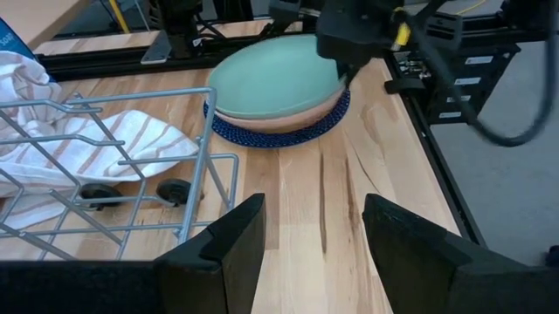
further back: pixel (322, 188) or pixel (431, 257) ... pixel (322, 188)
which nearer the brown plate at (288, 119) or pixel (288, 71) ... the brown plate at (288, 119)
depth to the navy plate at (263, 134) ... 38.2 centimetres
depth reading for pixel (350, 150) ... 37.0 centimetres
pixel (369, 128) vs pixel (387, 290) closest ... pixel (387, 290)
pixel (497, 194) depth value ... 106.9 centimetres
